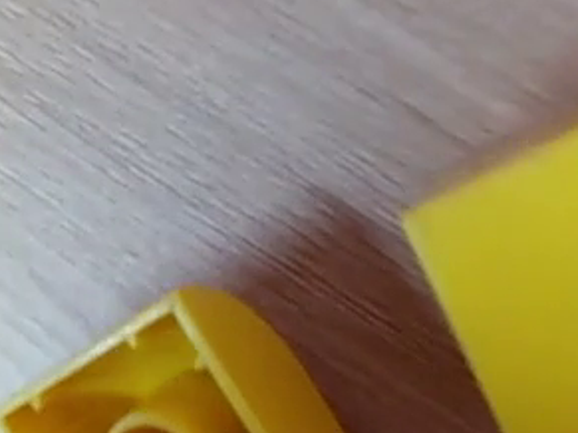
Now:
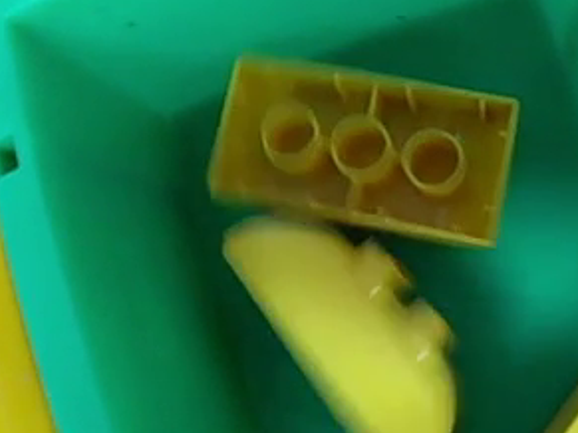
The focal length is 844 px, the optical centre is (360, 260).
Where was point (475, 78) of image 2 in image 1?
out of view
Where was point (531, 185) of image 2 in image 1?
out of view
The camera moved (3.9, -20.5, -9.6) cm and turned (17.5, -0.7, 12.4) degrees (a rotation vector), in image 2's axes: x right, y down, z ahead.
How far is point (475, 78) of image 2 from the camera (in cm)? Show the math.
Match in image 1: out of view, so can't triangulate
Depth: about 19.7 cm
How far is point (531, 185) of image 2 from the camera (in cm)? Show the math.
Match in image 1: out of view, so can't triangulate
Depth: about 19.3 cm
